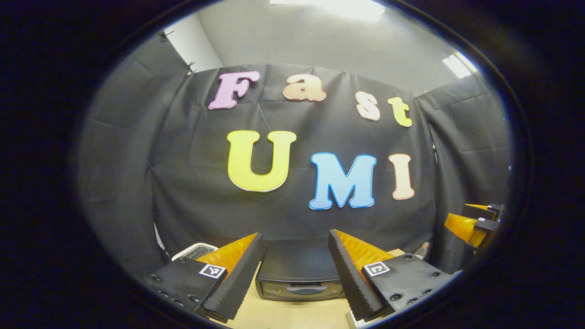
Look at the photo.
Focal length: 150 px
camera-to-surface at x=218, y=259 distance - 3.1 inches
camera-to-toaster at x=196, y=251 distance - 14.1 inches
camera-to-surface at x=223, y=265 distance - 2.8 inches
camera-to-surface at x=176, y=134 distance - 25.9 inches
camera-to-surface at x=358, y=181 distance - 28.6 inches
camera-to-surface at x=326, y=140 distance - 29.4 inches
